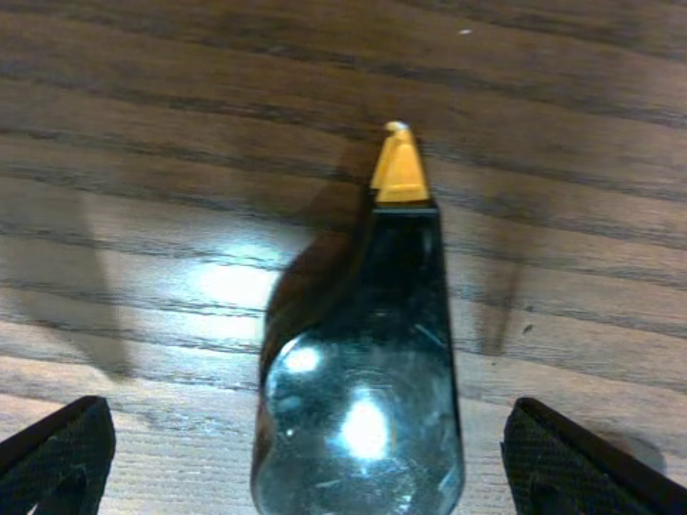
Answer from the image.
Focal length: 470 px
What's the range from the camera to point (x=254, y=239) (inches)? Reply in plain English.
Point (x=254, y=239) has a depth from the camera of 3.5 in.
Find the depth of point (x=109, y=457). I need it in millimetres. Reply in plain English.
Point (x=109, y=457) appears at a camera distance of 93 mm.
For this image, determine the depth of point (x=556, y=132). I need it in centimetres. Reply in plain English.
Looking through the camera, point (x=556, y=132) is about 8.5 cm away.
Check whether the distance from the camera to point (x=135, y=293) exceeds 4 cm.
Yep
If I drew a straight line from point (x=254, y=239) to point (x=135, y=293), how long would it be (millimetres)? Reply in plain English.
A straight line from point (x=254, y=239) to point (x=135, y=293) would be 28 mm long.
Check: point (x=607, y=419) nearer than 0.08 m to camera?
Nope
